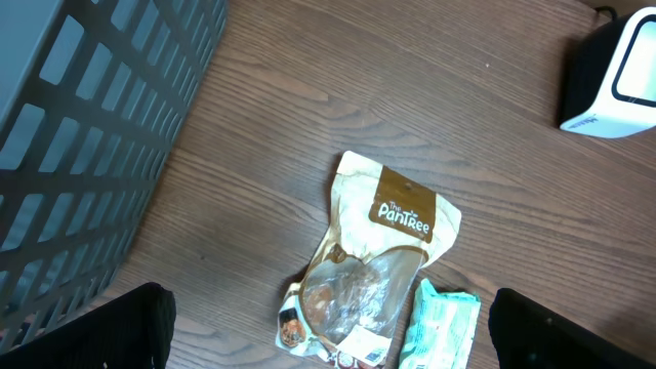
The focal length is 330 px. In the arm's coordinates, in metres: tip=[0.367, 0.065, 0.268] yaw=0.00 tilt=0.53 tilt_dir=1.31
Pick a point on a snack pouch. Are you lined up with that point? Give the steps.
Snack pouch: at (395, 221)
Spot straight below the gripper: (290, 229)
Gap right in the picture: about 0.101 m
Gap up in the picture: about 0.011 m
Picture right, in the arm's axes = (cos(yaw), sin(yaw)) = (cos(0.00), sin(0.00)) = (1.000, 0.000)
Picture up, in the arm's axes = (-sin(yaw), cos(yaw)) = (0.000, 1.000)
Move = gap right * picture right + gap up * picture up = 0.101 * (1.000, 0.000) + 0.011 * (0.000, 1.000) = (0.101, 0.011) m
New position = tip + move = (0.367, 0.065) + (0.101, 0.011) = (0.468, 0.076) m
Length of the move = sqrt(0.101^2 + 0.011^2) = 0.102 m
Lined up (within 0.02 m)? 0.102 >= 0.02, so no
